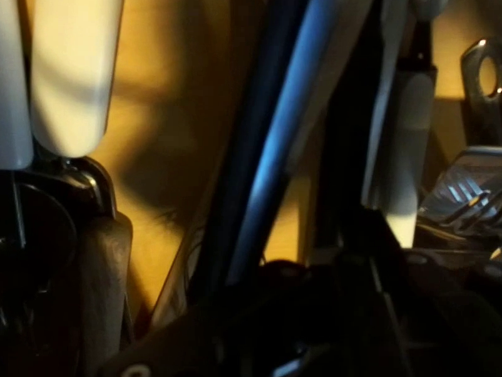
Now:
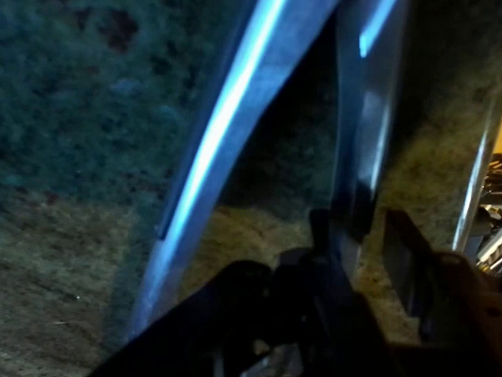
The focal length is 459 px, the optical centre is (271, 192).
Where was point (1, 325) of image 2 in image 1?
out of view
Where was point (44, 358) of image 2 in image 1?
out of view
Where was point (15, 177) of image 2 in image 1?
out of view
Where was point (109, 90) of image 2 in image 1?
out of view
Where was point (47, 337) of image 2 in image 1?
out of view
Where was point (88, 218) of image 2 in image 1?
out of view
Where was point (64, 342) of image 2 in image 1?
out of view
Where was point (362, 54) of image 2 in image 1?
out of view
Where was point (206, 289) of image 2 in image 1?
on the gripper
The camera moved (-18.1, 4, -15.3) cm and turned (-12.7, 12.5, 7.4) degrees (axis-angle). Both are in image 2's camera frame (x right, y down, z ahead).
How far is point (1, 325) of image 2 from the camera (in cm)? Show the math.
Match in image 1: out of view, so can't triangulate
Depth ≈ 20.0 cm
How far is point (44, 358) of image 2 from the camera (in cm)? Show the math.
Match in image 1: out of view, so can't triangulate
Depth ≈ 22.4 cm
